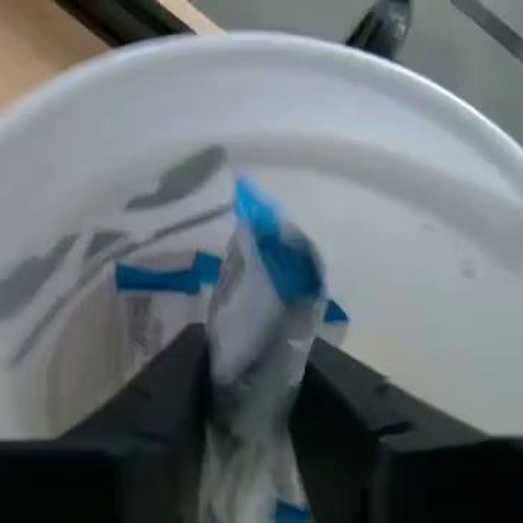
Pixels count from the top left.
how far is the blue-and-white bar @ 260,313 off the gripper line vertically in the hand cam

Up by 2.2 centimetres

